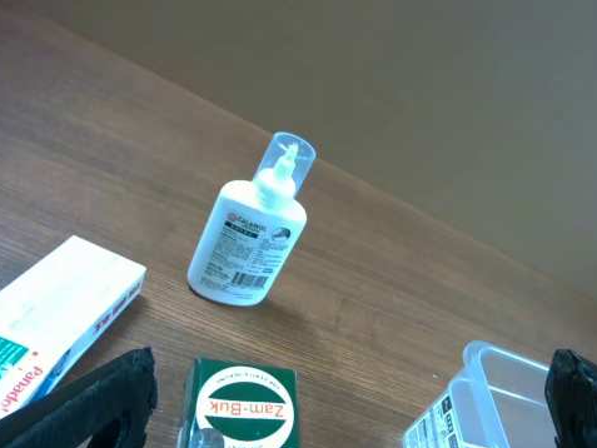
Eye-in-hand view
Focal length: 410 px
The label stays put; if you carried the container seen at (507, 398) there, would you move it right or left across the image?
Answer: left
down or up in the image to keep the gripper away from the green Zam-Buk box seen at (240, 396)?
Answer: up
Quick one: left or right to line the gripper up with the green Zam-Buk box seen at (240, 396)?
Answer: left
